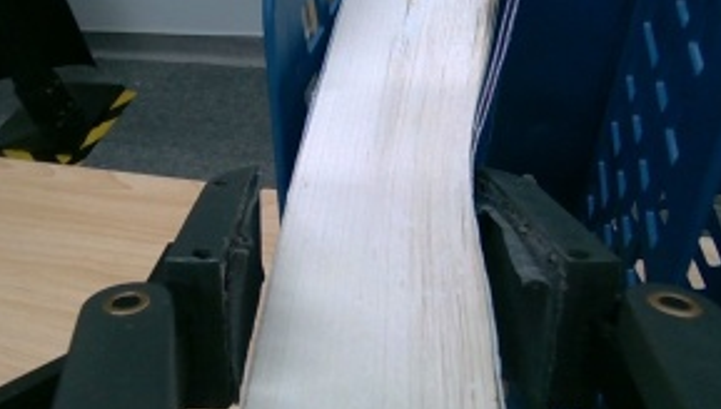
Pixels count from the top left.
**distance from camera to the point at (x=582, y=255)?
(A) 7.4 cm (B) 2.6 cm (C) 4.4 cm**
A

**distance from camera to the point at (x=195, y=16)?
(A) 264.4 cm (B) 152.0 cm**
B

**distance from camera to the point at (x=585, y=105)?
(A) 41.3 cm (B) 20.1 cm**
B

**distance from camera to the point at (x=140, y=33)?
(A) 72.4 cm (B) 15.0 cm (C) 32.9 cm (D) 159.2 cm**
D

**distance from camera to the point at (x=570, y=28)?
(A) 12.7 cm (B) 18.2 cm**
B

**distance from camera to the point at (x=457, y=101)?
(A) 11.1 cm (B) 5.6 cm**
A

